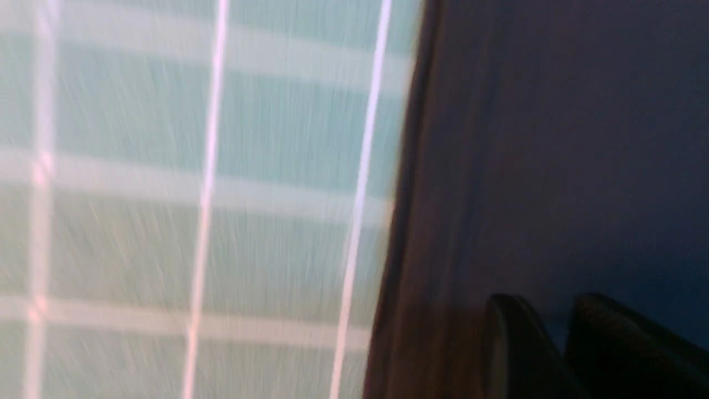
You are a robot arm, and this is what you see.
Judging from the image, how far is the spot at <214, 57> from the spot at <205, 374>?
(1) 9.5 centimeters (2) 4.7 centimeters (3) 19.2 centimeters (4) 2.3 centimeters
1
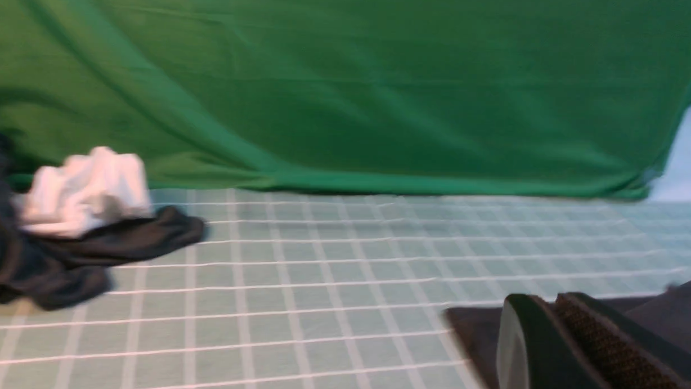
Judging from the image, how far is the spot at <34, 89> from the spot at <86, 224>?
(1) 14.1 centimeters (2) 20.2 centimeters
2
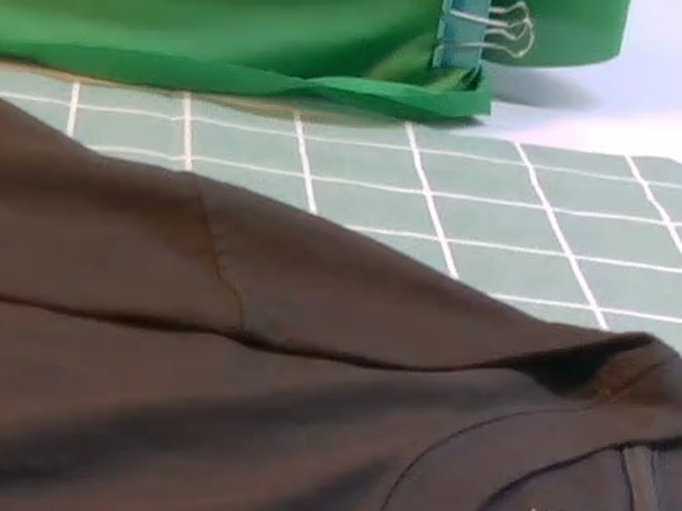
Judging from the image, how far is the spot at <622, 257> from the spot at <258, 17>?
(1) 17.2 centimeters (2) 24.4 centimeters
1
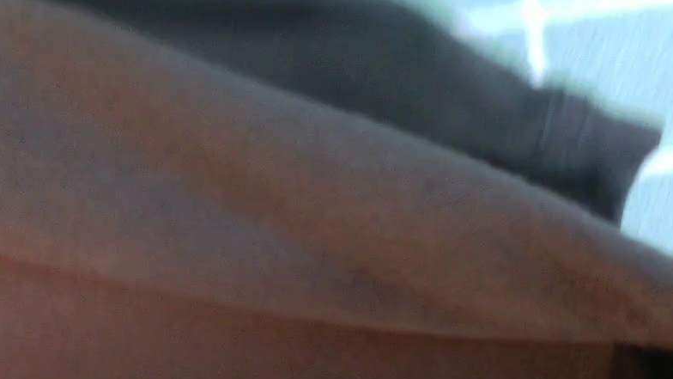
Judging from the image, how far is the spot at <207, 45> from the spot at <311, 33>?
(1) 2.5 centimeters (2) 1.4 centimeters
1
